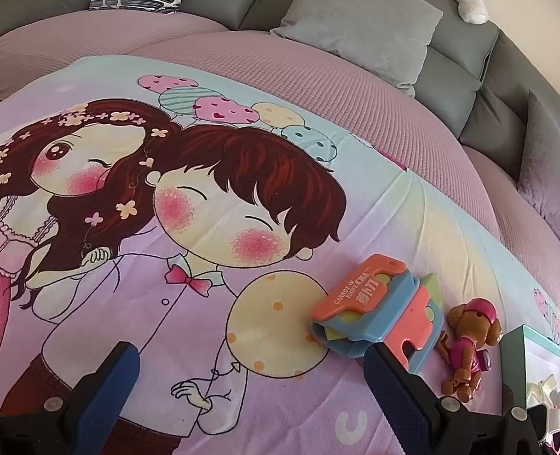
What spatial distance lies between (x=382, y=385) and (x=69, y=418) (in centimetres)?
10.7

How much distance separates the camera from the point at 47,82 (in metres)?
0.22

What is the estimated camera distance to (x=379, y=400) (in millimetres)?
90

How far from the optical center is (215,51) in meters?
0.42

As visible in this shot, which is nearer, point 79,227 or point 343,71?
point 79,227

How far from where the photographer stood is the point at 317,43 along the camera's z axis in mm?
610

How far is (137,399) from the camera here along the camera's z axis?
0.312 feet

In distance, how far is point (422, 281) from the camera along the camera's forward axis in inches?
7.74

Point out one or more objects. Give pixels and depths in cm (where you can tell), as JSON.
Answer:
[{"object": "tray", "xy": [545, 341]}, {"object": "folding toy", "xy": [380, 313], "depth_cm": 13.6}]

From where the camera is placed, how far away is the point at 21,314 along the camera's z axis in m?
0.09

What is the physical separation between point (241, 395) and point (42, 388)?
97 millimetres

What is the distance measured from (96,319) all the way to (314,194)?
0.556ft

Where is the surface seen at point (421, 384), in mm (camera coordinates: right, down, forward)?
(49, 50, 76)

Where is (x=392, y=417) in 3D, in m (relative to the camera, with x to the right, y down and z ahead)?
(0.042, 0.065, 0.078)

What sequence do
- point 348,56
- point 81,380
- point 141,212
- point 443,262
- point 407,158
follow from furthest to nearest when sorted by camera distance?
point 348,56 > point 407,158 > point 443,262 > point 141,212 > point 81,380

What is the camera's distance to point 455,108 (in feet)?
2.40

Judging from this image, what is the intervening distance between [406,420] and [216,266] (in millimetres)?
122
